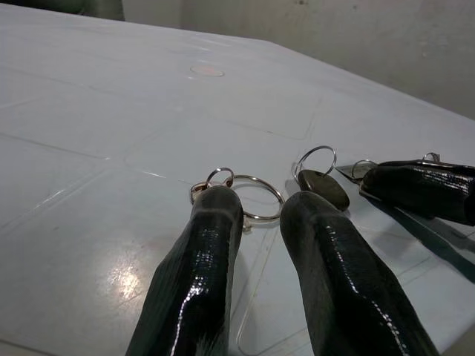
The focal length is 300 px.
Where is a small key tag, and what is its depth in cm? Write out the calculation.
Position in the image: (312, 181)
Edges: (298, 173), (348, 200)
Size in the image = √((348 - 298)² + (200 - 173)²) = 57 px
Actual size ≈ 3.6 cm
Distance = focal length × actual size / size in the image = 300 × 3.6 / 57 = 18.9 cm
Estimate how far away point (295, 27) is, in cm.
95.4
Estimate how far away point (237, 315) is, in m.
0.115
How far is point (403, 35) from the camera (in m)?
0.820
